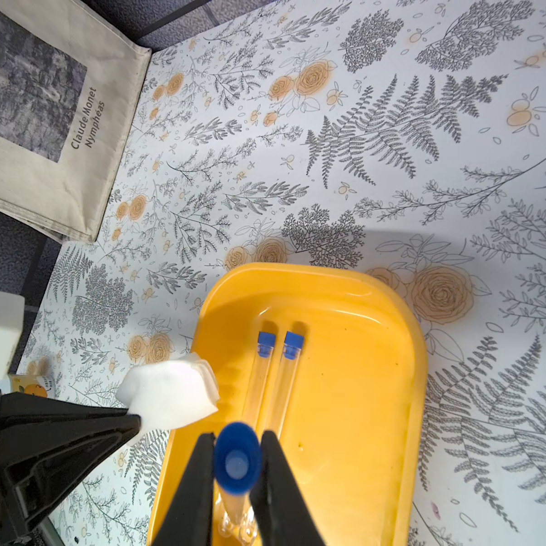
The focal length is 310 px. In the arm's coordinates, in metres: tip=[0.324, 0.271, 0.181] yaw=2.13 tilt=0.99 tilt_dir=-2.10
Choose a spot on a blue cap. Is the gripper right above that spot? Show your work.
Blue cap: pixel (235, 450)
Where the gripper would land: (234, 449)
Gap right in the picture ≈ 0.006 m
Gap up in the picture ≈ 0.001 m
Picture right, in the arm's axes = (cos(yaw), sin(yaw)) = (cos(2.13), sin(2.13)) = (-0.531, 0.848)
Picture up, in the arm's axes = (-sin(yaw), cos(yaw)) = (-0.848, -0.531)
Move = gap right × picture right + gap up × picture up = 0.006 × (-0.531, 0.848) + 0.001 × (-0.848, -0.531) = (-0.004, 0.005) m
Goal = tip + move = (0.324, 0.271) + (-0.004, 0.005) = (0.320, 0.276) m
Distance to move = √((-0.004)² + 0.005²) = 0.006 m
Lined up (within 0.02 m)? 0.006 < 0.02, so yes
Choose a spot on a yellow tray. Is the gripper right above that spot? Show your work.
Yellow tray: pixel (354, 416)
Where the gripper would land: (234, 449)
Gap right in the picture ≈ -0.007 m (measured in the arm's xy plane; from this camera angle, the point appears right of the landing spot)
Gap up in the picture ≈ 0.004 m
Picture right, in the arm's axes = (cos(yaw), sin(yaw)) = (cos(2.13), sin(2.13)) = (-0.531, 0.848)
Picture up, in the arm's axes = (-sin(yaw), cos(yaw)) = (-0.848, -0.531)
Move = gap right × picture right + gap up × picture up = -0.007 × (-0.531, 0.848) + 0.004 × (-0.848, -0.531) = (0.000, -0.008) m
Goal = tip + move = (0.324, 0.271) + (0.000, -0.008) = (0.324, 0.263) m
Distance to move = √(0.000² + (-0.008)²) = 0.008 m
Lined up (within 0.02 m)? 0.008 < 0.02, so yes
